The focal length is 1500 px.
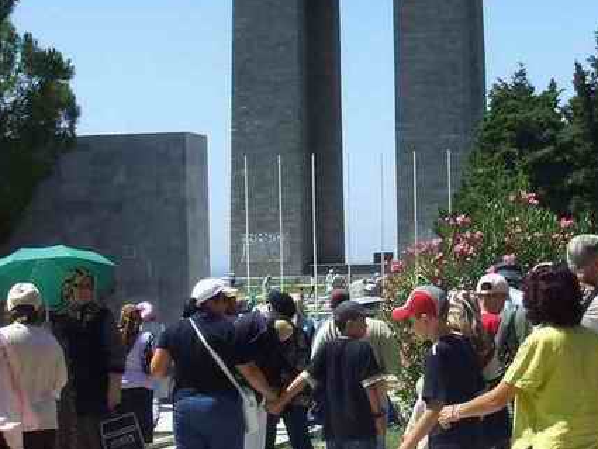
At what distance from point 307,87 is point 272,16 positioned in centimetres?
395

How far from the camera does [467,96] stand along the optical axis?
5751 centimetres

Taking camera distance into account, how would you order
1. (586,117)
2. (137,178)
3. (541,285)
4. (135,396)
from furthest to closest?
(586,117) → (137,178) → (135,396) → (541,285)

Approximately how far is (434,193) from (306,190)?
5.92 meters

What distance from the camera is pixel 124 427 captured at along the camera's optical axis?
10701 mm

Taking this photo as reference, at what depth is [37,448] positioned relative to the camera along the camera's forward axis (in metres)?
9.09

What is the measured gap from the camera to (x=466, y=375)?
7.00 m

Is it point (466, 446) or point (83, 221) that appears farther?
point (83, 221)

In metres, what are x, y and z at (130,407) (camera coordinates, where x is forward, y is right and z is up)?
(14.15, -1.58, -1.72)

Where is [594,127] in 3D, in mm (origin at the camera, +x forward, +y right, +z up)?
(53232, 10593, 3495)

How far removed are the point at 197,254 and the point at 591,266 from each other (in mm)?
15759

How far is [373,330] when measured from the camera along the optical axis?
370 inches

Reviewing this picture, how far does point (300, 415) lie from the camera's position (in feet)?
37.2

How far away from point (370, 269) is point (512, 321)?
53.7 meters

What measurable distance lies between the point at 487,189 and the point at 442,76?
32.5m

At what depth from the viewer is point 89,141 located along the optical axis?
2327 cm

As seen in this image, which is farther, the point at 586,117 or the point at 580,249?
the point at 586,117

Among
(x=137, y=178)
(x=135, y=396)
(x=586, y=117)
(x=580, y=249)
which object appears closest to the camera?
(x=580, y=249)

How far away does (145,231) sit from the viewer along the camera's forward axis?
22.8 meters

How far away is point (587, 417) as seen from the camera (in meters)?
6.28

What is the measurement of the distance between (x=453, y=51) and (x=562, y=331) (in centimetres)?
5144

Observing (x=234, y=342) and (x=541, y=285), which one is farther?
(x=234, y=342)

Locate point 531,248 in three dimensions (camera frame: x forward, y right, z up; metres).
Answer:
(15.28, 2.39, -0.24)
